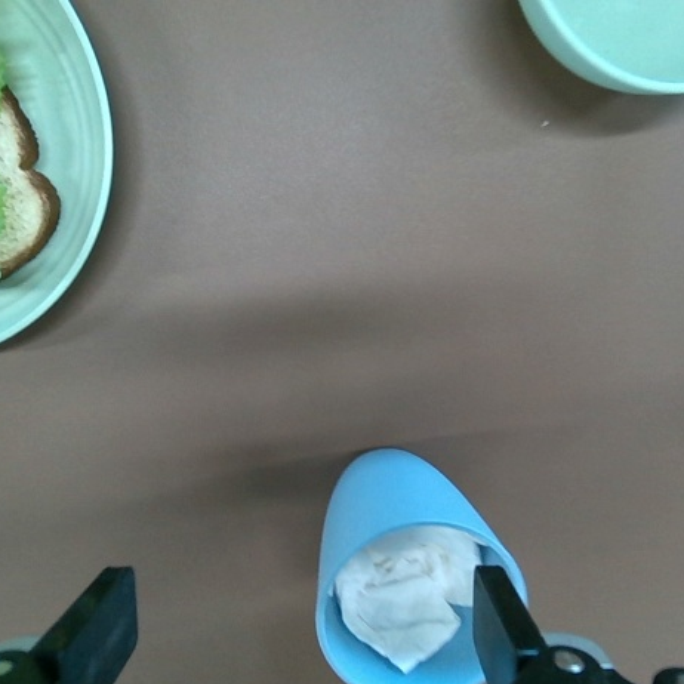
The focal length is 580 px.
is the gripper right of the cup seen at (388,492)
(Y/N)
N

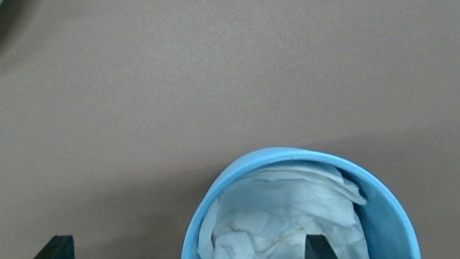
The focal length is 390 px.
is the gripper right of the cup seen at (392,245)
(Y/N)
N

